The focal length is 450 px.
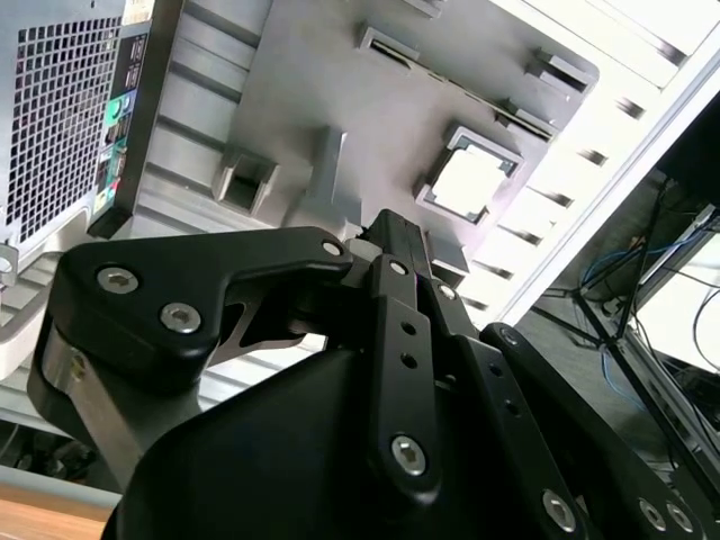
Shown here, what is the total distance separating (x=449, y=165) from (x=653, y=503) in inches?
10.53

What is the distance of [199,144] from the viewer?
33.5 cm

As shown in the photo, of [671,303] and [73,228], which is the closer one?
[73,228]

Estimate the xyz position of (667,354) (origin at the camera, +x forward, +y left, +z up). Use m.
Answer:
(1.427, -1.001, -0.282)

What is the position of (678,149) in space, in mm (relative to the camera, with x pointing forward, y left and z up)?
(1119, -814, 301)

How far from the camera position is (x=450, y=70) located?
30.0 centimetres

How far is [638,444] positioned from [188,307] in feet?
7.479

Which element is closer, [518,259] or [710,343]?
[518,259]

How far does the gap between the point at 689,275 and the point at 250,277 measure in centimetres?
149.1

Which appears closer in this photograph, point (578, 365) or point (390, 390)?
point (390, 390)

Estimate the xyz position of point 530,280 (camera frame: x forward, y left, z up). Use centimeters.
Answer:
(40.4, -15.6, -1.2)

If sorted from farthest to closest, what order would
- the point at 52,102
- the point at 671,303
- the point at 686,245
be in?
the point at 671,303, the point at 686,245, the point at 52,102

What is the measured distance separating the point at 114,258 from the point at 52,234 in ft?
0.747

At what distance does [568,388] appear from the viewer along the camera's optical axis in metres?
0.106

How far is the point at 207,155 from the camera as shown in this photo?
33.9 centimetres

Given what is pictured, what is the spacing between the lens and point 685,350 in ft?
4.613

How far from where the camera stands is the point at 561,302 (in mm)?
1363

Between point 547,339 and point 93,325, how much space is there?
65.28 inches

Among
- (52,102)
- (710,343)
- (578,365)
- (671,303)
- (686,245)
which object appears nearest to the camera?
(52,102)

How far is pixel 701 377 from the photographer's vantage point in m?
1.576

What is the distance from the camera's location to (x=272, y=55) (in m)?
0.296

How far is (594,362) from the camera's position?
5.258 ft

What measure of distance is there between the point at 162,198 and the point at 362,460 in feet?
1.133
